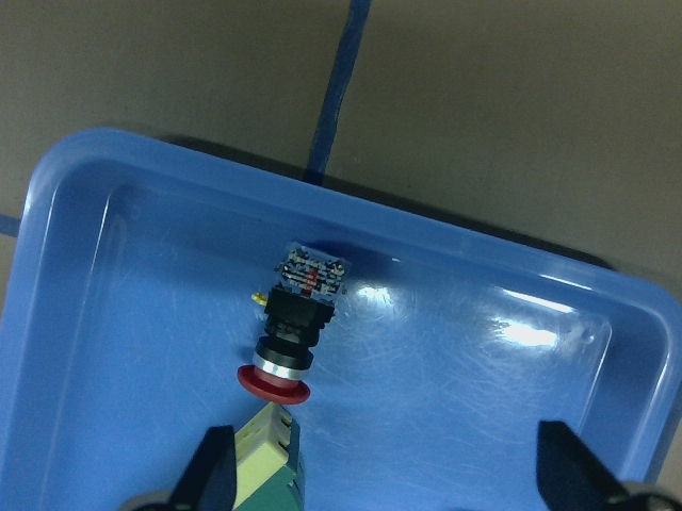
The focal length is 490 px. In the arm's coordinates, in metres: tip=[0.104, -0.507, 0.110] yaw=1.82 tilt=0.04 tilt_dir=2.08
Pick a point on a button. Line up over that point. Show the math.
Button: pixel (294, 336)
Going straight down, the gripper lands at: (360, 341)
Error right in the image ≈ -0.034 m
Error up in the image ≈ 0.013 m
Image right, in the arm's axes = (cos(yaw), sin(yaw)) = (cos(1.82), sin(1.82)) = (-0.247, 0.969)
Image up, in the arm's axes = (-sin(yaw), cos(yaw)) = (-0.969, -0.247)
Move = error right × image right + error up × image up = -0.034 × (-0.247, 0.969) + 0.013 × (-0.969, -0.247) = (-0.004, -0.036) m
New position = tip + move = (0.104, -0.507) + (-0.004, -0.036) = (0.100, -0.543) m
Length of the move = √((-0.004)² + (-0.036)²) = 0.036 m
Lined up before moving (within 0.02 m)? 0.036 ≥ 0.02, so no
